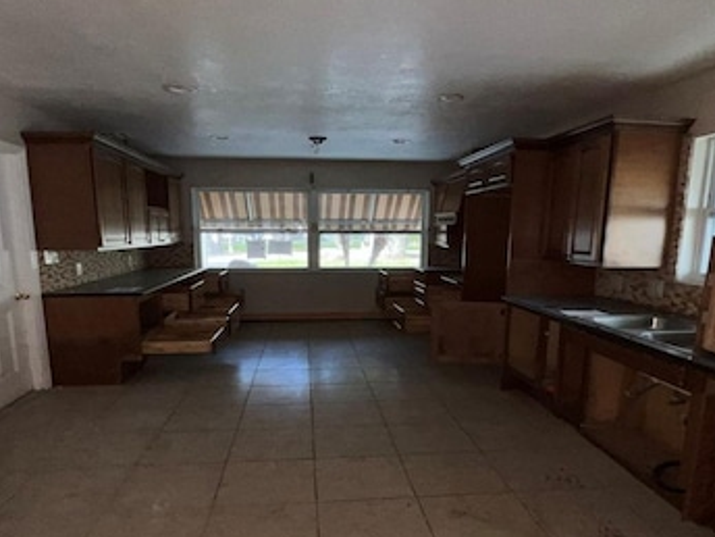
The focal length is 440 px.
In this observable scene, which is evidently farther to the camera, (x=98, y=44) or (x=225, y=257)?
(x=225, y=257)

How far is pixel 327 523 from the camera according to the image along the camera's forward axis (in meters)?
2.10

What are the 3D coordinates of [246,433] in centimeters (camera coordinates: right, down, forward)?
(-77, 116, 305)

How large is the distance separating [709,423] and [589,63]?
2139 mm

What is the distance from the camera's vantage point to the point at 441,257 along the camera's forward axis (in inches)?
248

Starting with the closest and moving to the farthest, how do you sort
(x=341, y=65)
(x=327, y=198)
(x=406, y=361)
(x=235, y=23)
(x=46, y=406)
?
(x=235, y=23)
(x=341, y=65)
(x=46, y=406)
(x=406, y=361)
(x=327, y=198)

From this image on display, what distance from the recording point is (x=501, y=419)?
327 cm

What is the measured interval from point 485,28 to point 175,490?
2909mm

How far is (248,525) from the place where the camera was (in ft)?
6.85

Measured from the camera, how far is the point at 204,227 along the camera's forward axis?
22.1 ft

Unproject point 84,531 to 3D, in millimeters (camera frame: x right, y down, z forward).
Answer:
(-1284, 1243, 2046)

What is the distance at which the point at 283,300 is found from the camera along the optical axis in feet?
22.4

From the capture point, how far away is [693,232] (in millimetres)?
3105

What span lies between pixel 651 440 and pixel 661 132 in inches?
83.3

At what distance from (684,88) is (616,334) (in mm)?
1884

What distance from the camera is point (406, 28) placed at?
2.29 meters

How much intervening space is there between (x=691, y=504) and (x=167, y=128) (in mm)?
5002

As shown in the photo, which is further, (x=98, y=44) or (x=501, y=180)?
(x=501, y=180)

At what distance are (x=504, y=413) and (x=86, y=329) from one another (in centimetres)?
362

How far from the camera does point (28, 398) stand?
3674 mm

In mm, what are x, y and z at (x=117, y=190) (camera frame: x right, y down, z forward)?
(-2313, -734, 4374)

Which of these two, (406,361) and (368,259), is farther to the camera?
(368,259)

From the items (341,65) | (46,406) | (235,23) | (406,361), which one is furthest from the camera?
(406,361)
